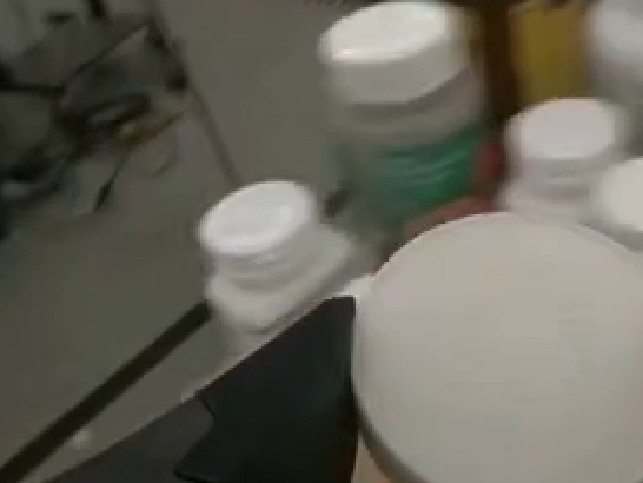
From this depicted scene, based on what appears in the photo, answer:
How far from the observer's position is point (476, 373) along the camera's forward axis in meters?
0.093

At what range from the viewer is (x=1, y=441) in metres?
1.761

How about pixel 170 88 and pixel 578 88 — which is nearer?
pixel 578 88

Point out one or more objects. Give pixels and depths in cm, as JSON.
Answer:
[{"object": "white cap", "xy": [521, 364], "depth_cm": 9.2}]

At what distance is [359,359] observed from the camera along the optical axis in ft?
0.323

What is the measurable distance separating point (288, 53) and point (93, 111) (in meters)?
0.691

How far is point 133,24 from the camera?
9.762 ft

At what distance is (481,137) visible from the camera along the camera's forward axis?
28.7cm

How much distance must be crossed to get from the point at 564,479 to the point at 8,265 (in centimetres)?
234.7

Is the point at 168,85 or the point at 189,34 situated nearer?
the point at 168,85

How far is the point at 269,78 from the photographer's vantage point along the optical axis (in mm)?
2658

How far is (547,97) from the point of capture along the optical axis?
0.325 metres

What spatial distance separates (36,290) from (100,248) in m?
0.186

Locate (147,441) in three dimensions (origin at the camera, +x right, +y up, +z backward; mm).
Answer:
(-15, -17, -71)

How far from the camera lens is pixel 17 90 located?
9.342ft

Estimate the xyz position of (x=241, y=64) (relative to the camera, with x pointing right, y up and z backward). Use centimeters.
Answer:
(-27.5, 63.5, -279.2)

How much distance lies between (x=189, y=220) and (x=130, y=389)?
558 millimetres

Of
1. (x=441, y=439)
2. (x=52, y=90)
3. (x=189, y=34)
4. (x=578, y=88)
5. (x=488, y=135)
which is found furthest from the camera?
(x=189, y=34)
